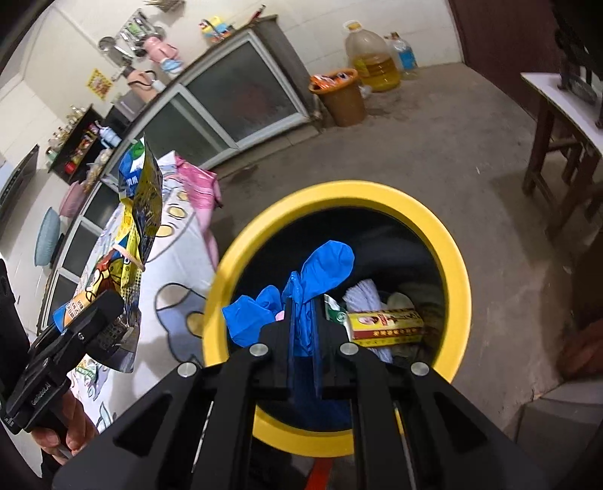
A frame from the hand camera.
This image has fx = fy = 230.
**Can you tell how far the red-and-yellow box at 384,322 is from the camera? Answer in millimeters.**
About 303 mm from the camera.

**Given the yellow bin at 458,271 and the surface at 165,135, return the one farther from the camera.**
The surface at 165,135 is further away.

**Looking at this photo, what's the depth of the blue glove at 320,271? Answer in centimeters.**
Depth: 12.8 cm.

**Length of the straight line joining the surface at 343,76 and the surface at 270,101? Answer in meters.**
0.422 m

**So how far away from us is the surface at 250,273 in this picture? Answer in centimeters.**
I'd estimate 29.0 cm.

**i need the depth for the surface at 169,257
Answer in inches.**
It's about 13.4 in away.

